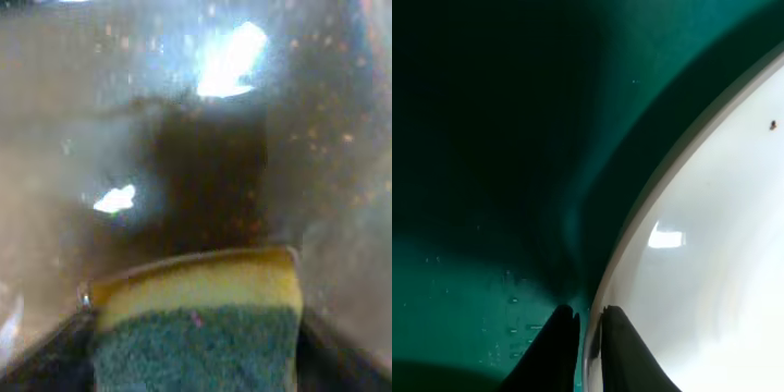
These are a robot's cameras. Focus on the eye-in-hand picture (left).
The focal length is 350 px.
Current distance from fingertips to the wet glossy black tray at (13,163)?
(a) 0.07 m
(b) 0.12 m
=> a
how far to the yellow sponge at (198,293) from the fingertips
Round it.
=> 0.02 m
